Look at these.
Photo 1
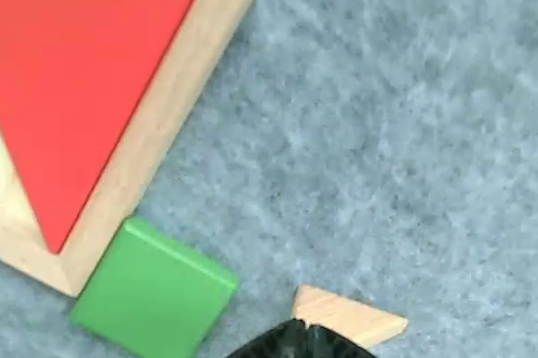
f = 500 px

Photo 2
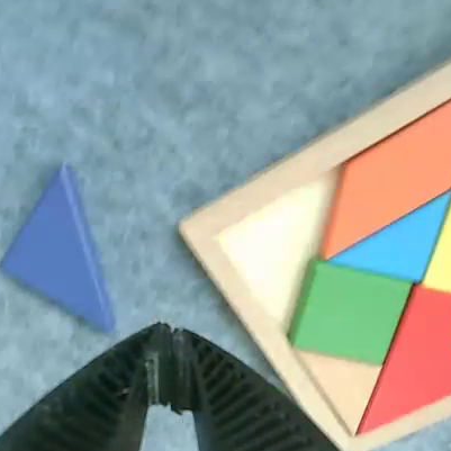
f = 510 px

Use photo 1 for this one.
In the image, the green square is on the left.
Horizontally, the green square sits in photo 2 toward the right.
